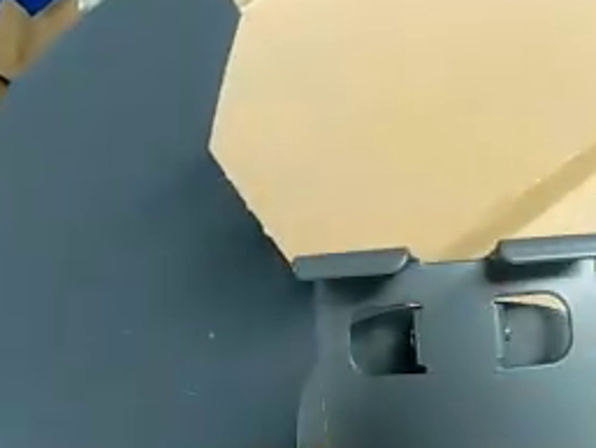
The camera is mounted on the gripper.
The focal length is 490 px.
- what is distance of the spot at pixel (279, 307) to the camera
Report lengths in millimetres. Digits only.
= 272
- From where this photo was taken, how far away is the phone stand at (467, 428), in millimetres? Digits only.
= 86
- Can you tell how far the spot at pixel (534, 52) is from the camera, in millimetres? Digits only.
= 197
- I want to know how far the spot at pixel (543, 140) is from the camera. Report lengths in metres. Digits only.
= 0.209
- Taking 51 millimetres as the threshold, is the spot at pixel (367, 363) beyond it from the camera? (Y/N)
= Y
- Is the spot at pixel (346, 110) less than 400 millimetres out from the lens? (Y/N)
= Y
